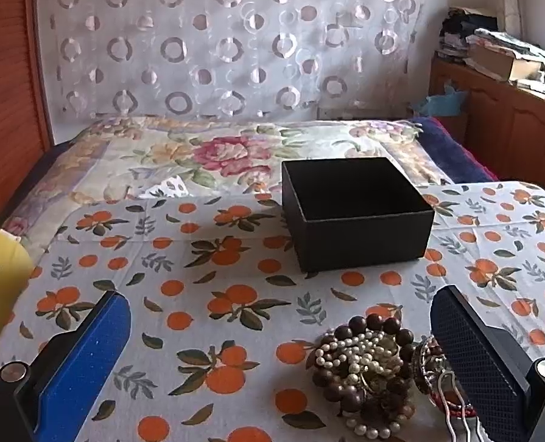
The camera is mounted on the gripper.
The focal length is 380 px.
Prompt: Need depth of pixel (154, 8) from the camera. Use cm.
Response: The camera is 177.3 centimetres from pixel (154, 8).

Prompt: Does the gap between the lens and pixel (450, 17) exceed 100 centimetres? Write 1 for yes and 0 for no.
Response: 1

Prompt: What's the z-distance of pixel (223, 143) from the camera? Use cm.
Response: Close to 131.7 centimetres.

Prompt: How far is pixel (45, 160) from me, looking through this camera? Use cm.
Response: It's about 110.9 centimetres away.

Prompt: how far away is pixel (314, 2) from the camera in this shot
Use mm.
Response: About 1855 millimetres.

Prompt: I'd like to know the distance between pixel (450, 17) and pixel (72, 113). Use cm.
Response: It's about 243.6 centimetres.

